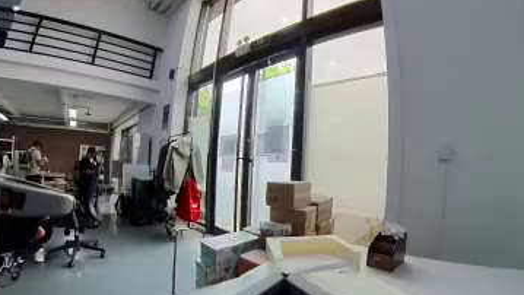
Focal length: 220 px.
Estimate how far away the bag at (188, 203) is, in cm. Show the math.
Physical span ≈ 57.0 cm
Edges: (188, 178), (188, 221)
Span in the image = 221 - 178 = 43 px
Depth = focal length * physical span / span in the image = 220 * 57.0 / 43 = 291.6 cm
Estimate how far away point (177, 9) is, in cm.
412.5
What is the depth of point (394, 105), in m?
1.392
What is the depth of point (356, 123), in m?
1.880
